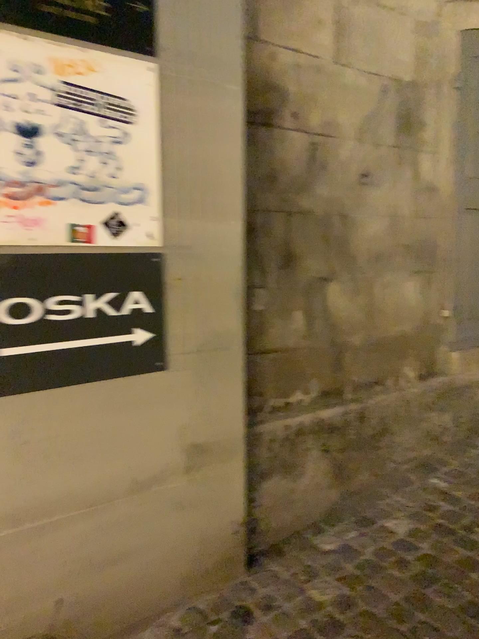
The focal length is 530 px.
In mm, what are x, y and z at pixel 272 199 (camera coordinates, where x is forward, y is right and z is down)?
(2148, 136, -458)

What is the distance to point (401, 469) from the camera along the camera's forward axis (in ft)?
8.95

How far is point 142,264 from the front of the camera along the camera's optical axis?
67.7 inches

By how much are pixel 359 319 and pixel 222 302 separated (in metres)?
0.85

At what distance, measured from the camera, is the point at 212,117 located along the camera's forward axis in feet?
6.01

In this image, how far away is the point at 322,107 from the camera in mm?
2246

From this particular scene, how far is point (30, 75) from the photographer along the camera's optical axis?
4.80 feet

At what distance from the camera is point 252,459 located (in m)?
2.20

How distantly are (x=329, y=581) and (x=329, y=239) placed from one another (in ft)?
4.56

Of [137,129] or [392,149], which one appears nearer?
[137,129]

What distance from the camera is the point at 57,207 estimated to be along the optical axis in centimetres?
153

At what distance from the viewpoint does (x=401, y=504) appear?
2463 mm

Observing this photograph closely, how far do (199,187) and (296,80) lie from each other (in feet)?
2.35

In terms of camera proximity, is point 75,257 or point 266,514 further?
point 266,514

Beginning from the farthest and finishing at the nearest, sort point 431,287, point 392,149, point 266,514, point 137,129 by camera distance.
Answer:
point 431,287, point 392,149, point 266,514, point 137,129

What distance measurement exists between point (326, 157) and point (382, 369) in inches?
42.1

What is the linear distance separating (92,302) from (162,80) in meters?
0.75

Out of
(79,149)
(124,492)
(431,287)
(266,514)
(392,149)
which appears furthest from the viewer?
(431,287)

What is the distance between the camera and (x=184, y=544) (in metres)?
1.93

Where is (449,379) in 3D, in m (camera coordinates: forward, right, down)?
(2.98, 1.19, 0.38)

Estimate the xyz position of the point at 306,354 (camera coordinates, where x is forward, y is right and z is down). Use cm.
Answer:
(233, 30, 18)

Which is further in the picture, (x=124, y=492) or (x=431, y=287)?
(x=431, y=287)

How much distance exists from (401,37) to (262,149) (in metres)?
1.02
